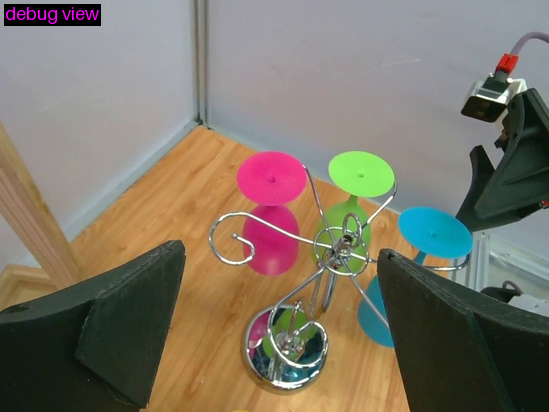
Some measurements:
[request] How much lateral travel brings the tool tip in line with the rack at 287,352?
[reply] 1.2 centimeters right
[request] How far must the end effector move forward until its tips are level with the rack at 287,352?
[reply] Approximately 8.7 centimeters
